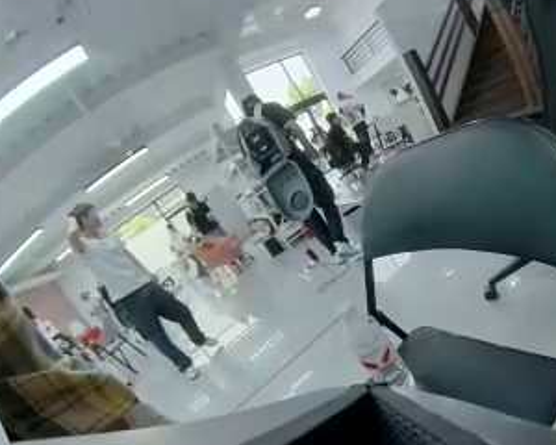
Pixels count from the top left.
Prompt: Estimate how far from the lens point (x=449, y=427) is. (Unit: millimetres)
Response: Roughly 56 millimetres

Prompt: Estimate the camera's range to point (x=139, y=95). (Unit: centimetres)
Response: Roughly 327.5 centimetres

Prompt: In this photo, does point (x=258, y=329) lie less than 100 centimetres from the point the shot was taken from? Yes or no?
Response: No

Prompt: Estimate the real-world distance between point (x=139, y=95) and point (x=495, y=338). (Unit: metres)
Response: Roughly 4.000 metres

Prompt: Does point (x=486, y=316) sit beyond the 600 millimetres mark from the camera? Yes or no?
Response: Yes

